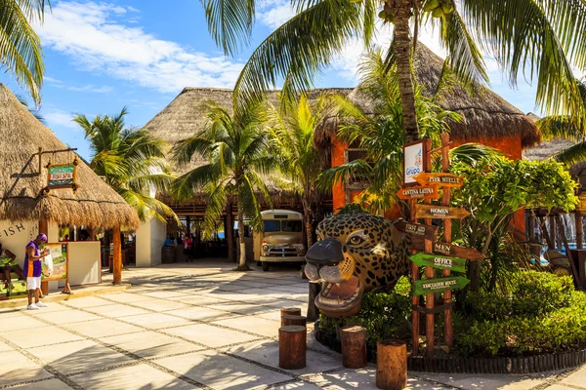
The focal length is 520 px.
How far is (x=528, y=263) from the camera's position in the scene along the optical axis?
6.49 m

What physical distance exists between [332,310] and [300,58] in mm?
3761

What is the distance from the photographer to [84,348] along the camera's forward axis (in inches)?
254

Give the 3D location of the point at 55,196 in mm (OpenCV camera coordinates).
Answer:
(-5146, 32, 11234)

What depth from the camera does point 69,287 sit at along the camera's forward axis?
11945 mm

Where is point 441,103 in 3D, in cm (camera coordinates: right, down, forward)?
(414, -254, 1445)

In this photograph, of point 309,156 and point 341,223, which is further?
point 309,156

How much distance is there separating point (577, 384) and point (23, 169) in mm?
10948

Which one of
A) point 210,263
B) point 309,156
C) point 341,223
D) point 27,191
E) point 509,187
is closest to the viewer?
point 509,187

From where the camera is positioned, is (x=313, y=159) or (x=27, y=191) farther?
(x=313, y=159)

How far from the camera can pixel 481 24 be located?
633 cm

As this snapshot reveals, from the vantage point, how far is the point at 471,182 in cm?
555

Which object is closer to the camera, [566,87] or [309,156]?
[566,87]

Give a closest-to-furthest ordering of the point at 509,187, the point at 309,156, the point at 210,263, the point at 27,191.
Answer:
the point at 509,187 → the point at 27,191 → the point at 309,156 → the point at 210,263

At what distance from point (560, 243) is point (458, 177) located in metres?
18.5

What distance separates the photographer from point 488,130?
1385cm

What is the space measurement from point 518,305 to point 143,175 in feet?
47.0

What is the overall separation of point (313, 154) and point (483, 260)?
8.81m

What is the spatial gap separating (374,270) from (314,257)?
36.0 inches

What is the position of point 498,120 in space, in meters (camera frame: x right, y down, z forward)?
(5.51, -2.00, 13.91)

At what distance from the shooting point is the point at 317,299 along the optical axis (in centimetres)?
593

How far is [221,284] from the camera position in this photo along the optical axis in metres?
13.5

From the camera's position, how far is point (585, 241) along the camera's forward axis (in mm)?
31531
